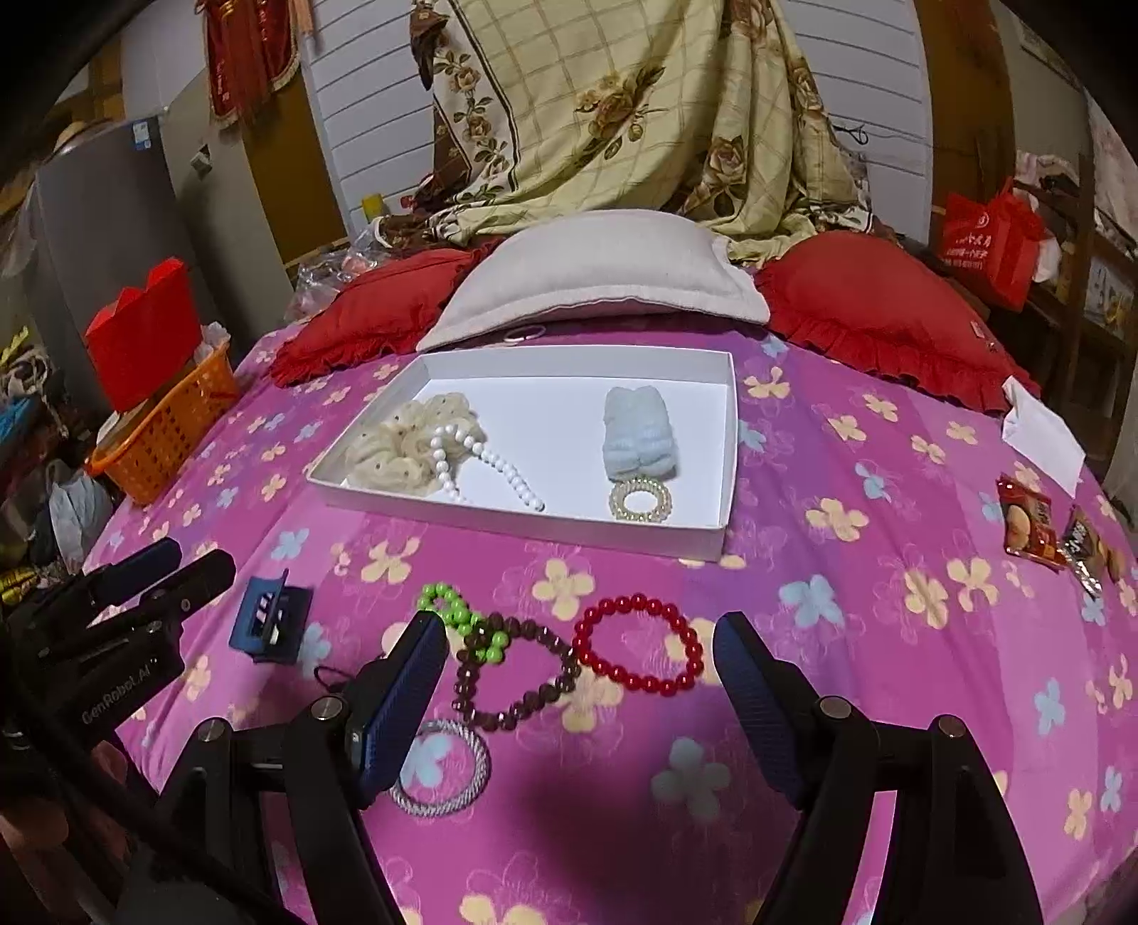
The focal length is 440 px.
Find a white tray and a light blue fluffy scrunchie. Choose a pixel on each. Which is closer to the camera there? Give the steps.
White tray: at (535, 399), depth ≈ 40.7 cm
Light blue fluffy scrunchie: at (638, 428), depth ≈ 29.2 cm
Depths: 29.2 < 40.7
Answer: light blue fluffy scrunchie
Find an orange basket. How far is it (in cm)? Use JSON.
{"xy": [203, 403], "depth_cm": 50.1}
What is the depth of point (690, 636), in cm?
21.7
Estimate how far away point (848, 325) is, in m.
0.383
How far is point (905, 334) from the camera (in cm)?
34.2
